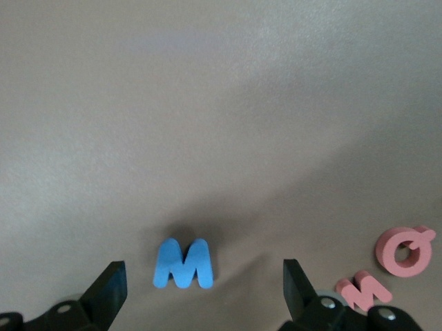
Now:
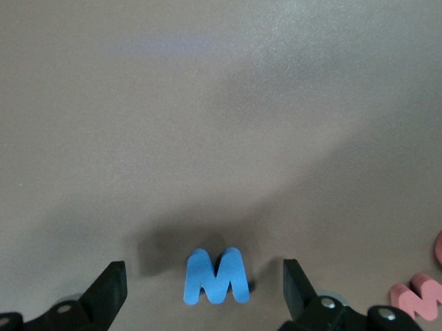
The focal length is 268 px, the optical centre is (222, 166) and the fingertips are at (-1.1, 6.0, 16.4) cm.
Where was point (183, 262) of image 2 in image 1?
[155, 249]
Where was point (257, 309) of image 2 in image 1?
[219, 295]
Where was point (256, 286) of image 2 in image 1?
[220, 275]
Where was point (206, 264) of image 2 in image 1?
[176, 252]
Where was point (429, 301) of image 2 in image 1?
[367, 294]
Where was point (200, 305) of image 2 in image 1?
[168, 288]
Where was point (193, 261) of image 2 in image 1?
[164, 249]
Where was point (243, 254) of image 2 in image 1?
[210, 245]
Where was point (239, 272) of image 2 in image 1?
[205, 260]
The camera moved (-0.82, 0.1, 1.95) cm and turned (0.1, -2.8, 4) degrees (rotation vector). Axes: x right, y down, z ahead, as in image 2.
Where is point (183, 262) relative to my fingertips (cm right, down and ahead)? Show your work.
In image 1: (155, 249)
Lens distortion: small
Without the rotation = (155, 249) rotated by (-0.1, 2.8, -4) degrees = (175, 253)
Disparity in y = 253 − 262 = -9 px, too small to triangulate
Estimated depth ≈ 16.0 cm
Right of the camera = (x − centre x) × depth / focal length = (183 − 222) × 16.0 / 268 = -2.3 cm
Down from the camera = (y − centre y) × depth / focal length = (262 − 166) × 16.0 / 268 = 5.7 cm
From the fingertips = (right, down, depth) − fingertips = (-2.3, 5.7, 16.0) − (-1.1, 6.0, 16.4) = (-1.2, -0.3, -0.4) cm
If I closed now, would that point be between the fingertips? yes
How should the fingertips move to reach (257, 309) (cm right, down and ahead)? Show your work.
In image 1: (219, 295)
Lens distortion: small
Without the rotation = (219, 295) rotated by (-0.1, 2.8, -4) degrees = (241, 295)
Disparity in x = 241 − 257 = -16 px
Pixels from centre = 241 − 222 = 19 px
Depth = (focal length × move right − pixels from centre × move ahead) / disparity = (268 × (-0.82) − 19 × 1.95) / (-16) = (-219.76 − 37.05) / (-16) = -256.81 / (-16) = 16.1 cm
Right of the camera = (x − centre x) × depth / focal length = (257 − 222) × 16.1 / 268 = 2.1 cm
Down from the camera = (y − centre y) × depth / focal length = (309 − 166) × 16.1 / 268 = 8.6 cm
From the fingertips = (right, down, depth) − fingertips = (2.1, 8.6, 16.1) − (-1.1, 6.0, 16.4) = (3.2, 2.6, -0.3) cm
If I closed now, would that point be between the fingertips? no
